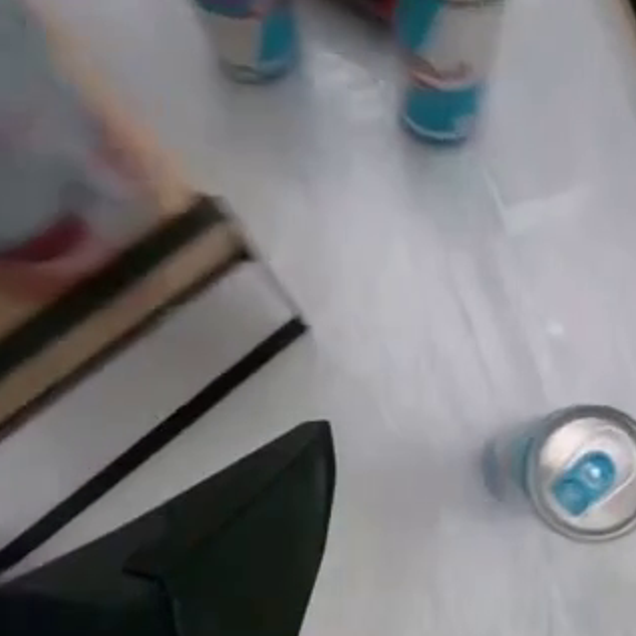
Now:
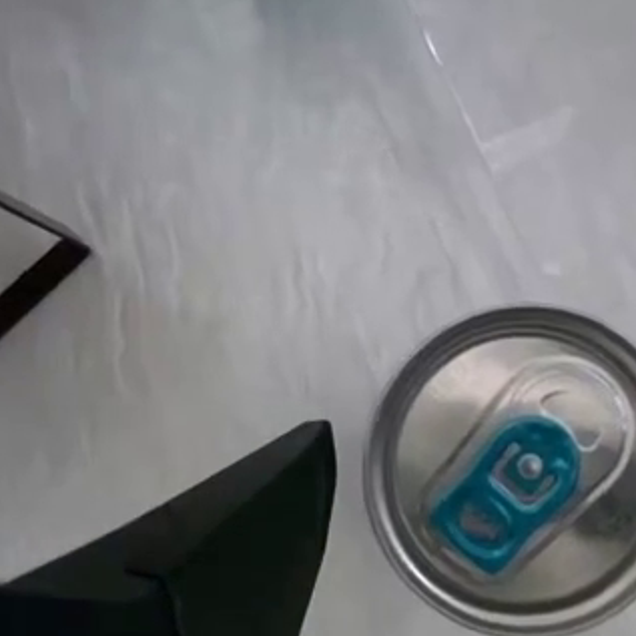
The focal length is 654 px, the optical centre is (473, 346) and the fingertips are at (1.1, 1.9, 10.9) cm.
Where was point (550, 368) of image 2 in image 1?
[604, 432]
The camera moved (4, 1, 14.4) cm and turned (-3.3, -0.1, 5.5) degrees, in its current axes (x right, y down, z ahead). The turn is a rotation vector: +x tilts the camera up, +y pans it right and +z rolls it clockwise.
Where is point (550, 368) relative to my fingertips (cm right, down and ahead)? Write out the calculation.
Same point in image 1: (604, 432)
Lens distortion: small
With the camera's turn undone = (604, 432) rotated by (3.3, 0.1, -5.5) degrees = (610, 381)
Shift in x = 610 - 550 = 60 px
Pixels from centre = 610 - 473 = 137 px
Depth = (focal length · move right - pixels from centre · move ahead) / shift = (654 · 4 - 137 · 14.4) / 60 = (2616 - 1972.8) / 60 = 643.2 / 60 = 10.7 cm
Right of the camera = (x - centre x) · depth / focal length = (550 - 473) · 10.7 / 654 = 1.3 cm
Down from the camera = (y - centre y) · depth / focal length = (368 - 346) · 10.7 / 654 = 0.4 cm
Offset = (right, down, depth) - fingertips = (1.3, 0.4, 10.7) - (1.1, 1.9, 10.9) = (0.2, -1.5, -0.2) cm
Between the fingers? maybe
